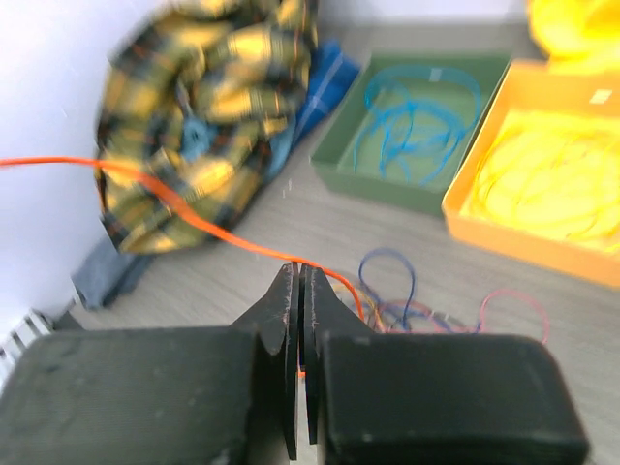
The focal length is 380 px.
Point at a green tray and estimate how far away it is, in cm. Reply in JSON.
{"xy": [332, 159], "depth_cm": 51.4}
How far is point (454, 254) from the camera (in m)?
0.40
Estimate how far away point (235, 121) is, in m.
0.53
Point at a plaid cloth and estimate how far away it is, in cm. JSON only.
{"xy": [225, 63], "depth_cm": 51.5}
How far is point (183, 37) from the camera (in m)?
0.51
